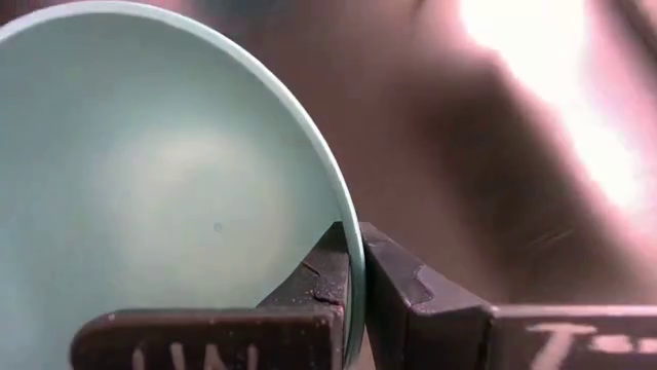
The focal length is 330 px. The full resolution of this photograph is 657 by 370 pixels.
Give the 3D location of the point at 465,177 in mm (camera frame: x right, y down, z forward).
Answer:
(119, -7, 287)

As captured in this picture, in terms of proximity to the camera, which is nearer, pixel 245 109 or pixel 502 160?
pixel 245 109

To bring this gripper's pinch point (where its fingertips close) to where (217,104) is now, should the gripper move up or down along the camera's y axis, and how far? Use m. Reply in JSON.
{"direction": "up", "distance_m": 0.046}

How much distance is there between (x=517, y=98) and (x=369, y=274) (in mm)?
315

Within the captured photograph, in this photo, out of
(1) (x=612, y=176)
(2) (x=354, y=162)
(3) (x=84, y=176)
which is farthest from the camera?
(1) (x=612, y=176)

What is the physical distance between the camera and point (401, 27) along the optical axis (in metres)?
0.32

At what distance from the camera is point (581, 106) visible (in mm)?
333

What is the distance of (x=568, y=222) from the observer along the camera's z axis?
0.29m

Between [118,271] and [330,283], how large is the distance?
0.11 meters

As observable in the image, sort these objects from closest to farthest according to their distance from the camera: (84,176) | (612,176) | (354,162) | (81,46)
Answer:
(81,46) < (84,176) < (354,162) < (612,176)

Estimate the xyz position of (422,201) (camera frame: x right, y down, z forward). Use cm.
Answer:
(7.7, 1.3, 27.4)

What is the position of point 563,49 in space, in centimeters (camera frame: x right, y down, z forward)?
(25.1, -14.5, 35.2)

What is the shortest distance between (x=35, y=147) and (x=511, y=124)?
0.34 m

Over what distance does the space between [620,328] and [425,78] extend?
0.30 meters

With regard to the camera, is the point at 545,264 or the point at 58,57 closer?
the point at 58,57

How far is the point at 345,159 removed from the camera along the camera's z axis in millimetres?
273

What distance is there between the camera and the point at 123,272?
136 mm

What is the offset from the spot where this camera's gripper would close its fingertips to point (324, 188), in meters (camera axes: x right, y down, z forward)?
(-0.012, -0.018, 0.004)

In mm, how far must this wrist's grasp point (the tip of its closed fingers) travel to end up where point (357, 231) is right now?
21

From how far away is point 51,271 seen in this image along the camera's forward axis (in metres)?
0.13

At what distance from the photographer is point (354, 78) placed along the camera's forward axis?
0.30 meters

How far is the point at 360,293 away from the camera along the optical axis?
0.279 ft

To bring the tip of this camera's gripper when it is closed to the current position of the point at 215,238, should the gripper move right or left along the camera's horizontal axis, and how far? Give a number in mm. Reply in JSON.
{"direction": "left", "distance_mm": 56}

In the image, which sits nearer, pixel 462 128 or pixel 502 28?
pixel 462 128

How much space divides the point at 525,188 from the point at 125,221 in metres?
0.30

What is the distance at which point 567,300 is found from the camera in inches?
10.64
